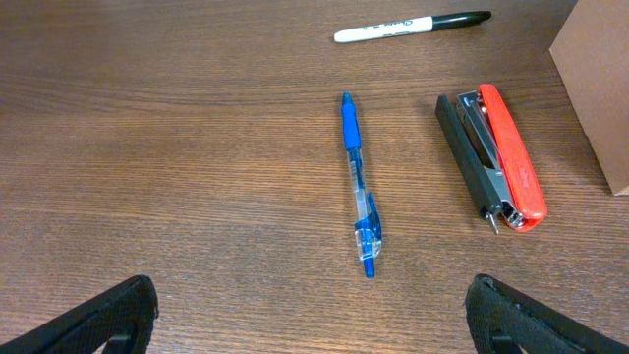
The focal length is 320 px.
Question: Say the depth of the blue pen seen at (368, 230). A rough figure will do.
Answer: About 19 cm

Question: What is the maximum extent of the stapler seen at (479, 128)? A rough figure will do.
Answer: About 10 cm

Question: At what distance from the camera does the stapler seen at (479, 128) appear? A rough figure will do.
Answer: About 21 cm

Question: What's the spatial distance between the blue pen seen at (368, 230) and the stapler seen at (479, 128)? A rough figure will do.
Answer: About 10 cm

